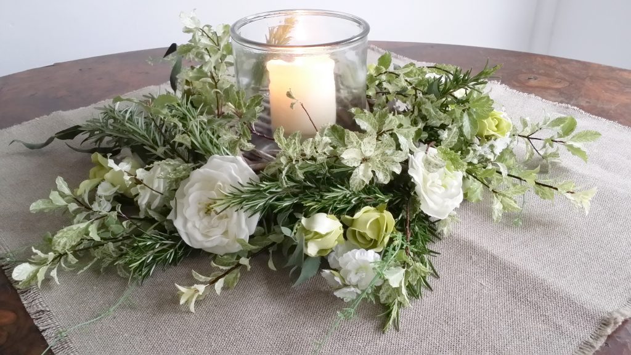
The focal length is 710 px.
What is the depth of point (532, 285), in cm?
68.7
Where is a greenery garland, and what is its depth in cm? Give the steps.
Pixel: (296, 180)
Edges: (31, 206), (583, 158)
Size in pixels = sqrt((583 - 31)^2 + (206 - 158)^2) = 554 px
True size ≈ 56.4 cm
Depth = focal length * true size / size in pixels = 710 * 56.4 / 554 = 72.3 cm
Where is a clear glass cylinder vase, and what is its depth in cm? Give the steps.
Pixel: (302, 66)
Edges: (232, 37), (365, 90)
Size in pixels = sqrt((365 - 232)^2 + (90 - 37)^2) = 143 px
True size ≈ 16.0 cm
Depth = focal length * true size / size in pixels = 710 * 16.0 / 143 = 79.4 cm
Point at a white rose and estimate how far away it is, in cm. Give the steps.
Pixel: (204, 196)
Edges: (206, 250), (220, 156)
Size in pixels = sqrt((220 - 206)^2 + (250 - 156)^2) = 95 px
True size ≈ 9.2 cm
Depth = focal length * true size / size in pixels = 710 * 9.2 / 95 = 68.8 cm
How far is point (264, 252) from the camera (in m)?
0.734
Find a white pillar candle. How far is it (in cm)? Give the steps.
Pixel: (305, 91)
Edges: (303, 135), (304, 56)
Size in pixels = sqrt((304 - 303)^2 + (135 - 56)^2) = 79 px
True size ≈ 8.7 cm
Depth = focal length * true size / size in pixels = 710 * 8.7 / 79 = 78.2 cm
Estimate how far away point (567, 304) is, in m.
0.666
